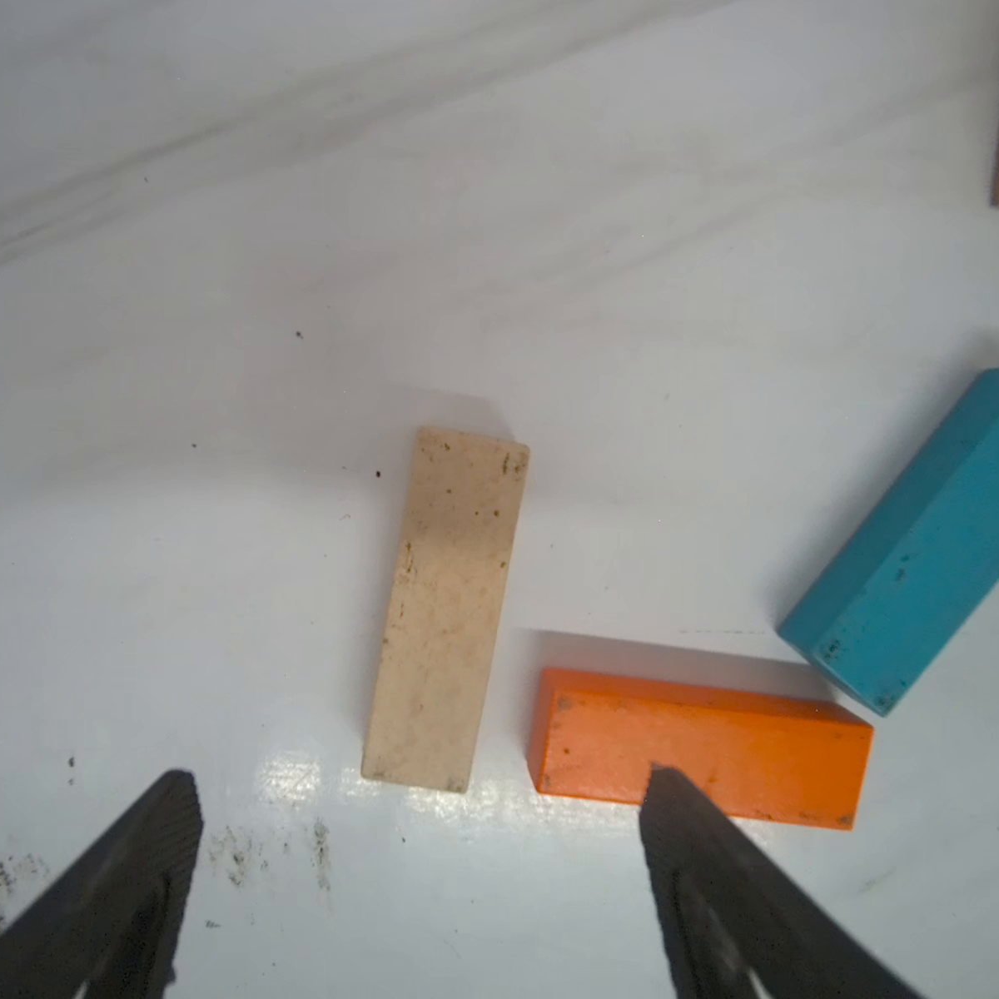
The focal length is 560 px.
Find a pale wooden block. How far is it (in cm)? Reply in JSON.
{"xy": [443, 609], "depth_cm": 14.4}
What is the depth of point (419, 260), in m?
0.148
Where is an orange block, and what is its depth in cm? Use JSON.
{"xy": [703, 748], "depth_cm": 15.1}
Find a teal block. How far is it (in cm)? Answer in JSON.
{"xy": [946, 537], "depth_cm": 14.6}
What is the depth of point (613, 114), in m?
0.146
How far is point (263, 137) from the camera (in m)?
0.145
